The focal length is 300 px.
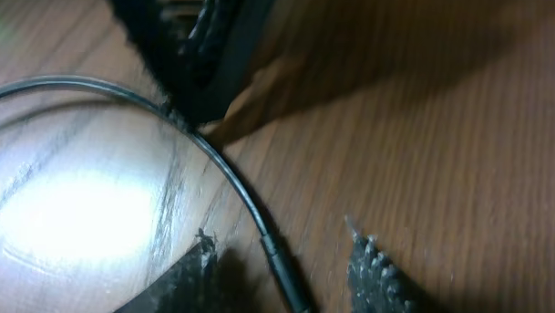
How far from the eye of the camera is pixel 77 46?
134 mm

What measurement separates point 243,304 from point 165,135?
0.228 feet

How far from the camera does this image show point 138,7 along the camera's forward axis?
0.239ft

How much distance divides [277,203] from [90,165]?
0.075 meters

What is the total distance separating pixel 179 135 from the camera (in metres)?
0.118

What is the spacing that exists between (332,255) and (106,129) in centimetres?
10.1

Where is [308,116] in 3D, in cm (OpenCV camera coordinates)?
(1.2, -1.6, 11.9)

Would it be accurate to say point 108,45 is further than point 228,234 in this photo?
Yes

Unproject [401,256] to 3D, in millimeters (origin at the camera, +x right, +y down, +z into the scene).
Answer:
(42, 34, 100)

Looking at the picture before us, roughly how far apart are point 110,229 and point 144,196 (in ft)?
0.053

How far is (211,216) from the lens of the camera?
107 millimetres

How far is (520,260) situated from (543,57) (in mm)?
88

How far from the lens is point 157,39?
0.261 feet

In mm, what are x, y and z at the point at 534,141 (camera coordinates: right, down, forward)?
(99, -6, 113)

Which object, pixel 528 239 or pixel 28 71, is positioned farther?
pixel 28 71

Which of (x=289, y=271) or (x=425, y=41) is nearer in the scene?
(x=289, y=271)

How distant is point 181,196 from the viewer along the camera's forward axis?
0.110 metres

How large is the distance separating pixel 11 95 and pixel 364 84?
0.496 feet

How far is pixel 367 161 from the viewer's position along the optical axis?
11.2 centimetres

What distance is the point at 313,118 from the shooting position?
0.119 m

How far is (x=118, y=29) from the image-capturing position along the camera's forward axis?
13.7cm
